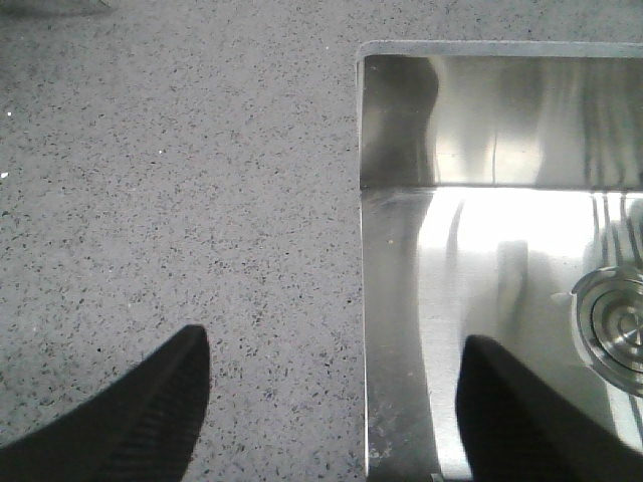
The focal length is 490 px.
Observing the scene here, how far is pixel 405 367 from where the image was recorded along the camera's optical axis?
0.479 m

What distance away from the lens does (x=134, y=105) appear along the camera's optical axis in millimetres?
368

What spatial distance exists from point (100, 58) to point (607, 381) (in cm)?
53.4

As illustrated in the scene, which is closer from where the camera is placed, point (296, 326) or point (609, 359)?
point (296, 326)

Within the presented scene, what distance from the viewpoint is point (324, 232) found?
0.313 m

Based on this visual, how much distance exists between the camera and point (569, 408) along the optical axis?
0.281ft

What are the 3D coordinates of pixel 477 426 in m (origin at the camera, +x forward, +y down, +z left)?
(0.103, 0.043, -0.035)

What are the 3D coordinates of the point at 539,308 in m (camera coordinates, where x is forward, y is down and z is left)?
(0.503, 0.091, -0.232)

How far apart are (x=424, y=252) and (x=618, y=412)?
228 mm

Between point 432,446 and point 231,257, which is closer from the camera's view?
point 231,257

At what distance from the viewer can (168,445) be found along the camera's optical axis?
0.302 ft

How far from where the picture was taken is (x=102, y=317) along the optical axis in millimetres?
288

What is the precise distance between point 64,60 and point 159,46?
0.073 meters

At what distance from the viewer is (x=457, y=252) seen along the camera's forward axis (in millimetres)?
528

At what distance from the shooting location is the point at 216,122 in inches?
14.17

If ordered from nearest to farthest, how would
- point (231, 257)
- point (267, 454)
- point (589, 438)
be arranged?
point (589, 438) < point (267, 454) < point (231, 257)

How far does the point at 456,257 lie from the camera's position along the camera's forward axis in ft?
1.721

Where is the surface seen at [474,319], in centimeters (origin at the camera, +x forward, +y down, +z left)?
(49.6, 10.1, -16.5)

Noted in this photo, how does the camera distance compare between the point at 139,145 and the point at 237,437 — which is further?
the point at 139,145

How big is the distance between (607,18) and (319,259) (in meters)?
0.326

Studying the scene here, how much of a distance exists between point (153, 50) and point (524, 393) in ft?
1.263

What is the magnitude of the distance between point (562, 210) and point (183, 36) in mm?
439

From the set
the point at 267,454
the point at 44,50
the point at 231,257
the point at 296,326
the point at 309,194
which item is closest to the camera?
the point at 267,454
